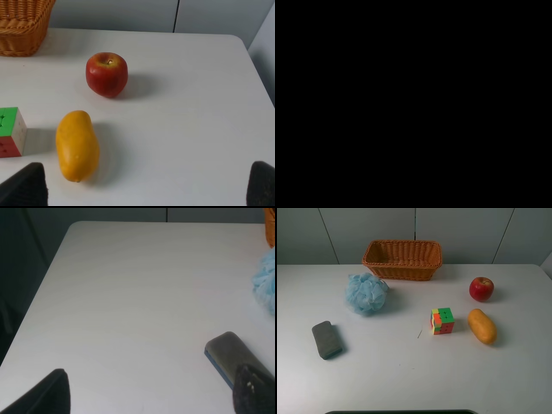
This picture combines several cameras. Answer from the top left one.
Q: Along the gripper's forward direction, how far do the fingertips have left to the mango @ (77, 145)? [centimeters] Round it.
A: approx. 21 centimeters
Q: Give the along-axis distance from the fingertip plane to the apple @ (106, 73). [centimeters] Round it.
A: approx. 34 centimeters
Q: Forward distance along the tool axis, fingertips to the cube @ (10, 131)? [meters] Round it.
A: approx. 0.23 meters
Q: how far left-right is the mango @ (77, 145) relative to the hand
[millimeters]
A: left 79 millimeters
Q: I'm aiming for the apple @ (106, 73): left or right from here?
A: left
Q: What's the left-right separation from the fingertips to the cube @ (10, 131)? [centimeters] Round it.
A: left 17 centimeters
